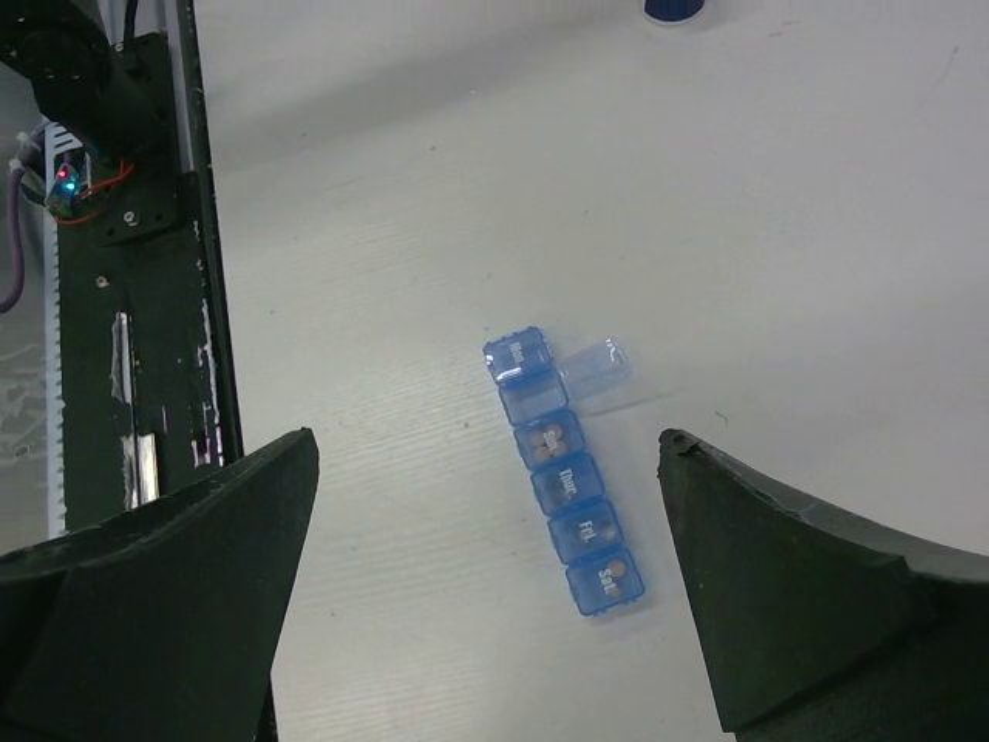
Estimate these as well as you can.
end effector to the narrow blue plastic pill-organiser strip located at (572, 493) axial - 8 centimetres
